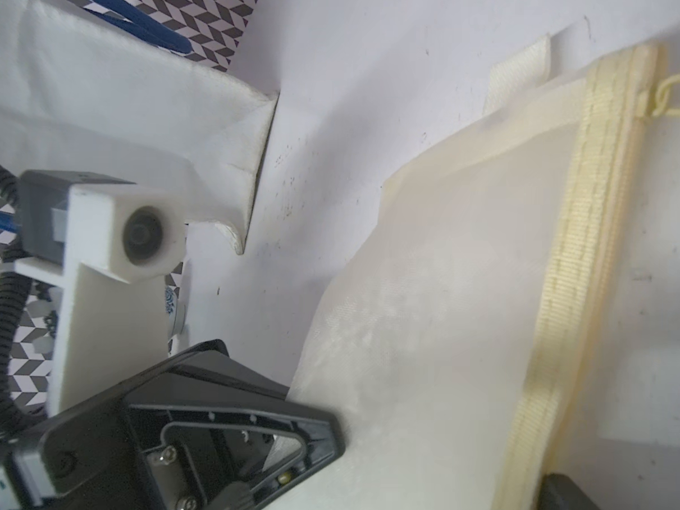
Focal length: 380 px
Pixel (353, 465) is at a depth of 0.132 metres.
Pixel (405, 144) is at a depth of 0.176 metres.
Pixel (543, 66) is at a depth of 0.115 metres.
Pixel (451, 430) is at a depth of 0.110 metres.
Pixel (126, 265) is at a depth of 0.143 metres.
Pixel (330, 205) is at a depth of 0.233 metres.
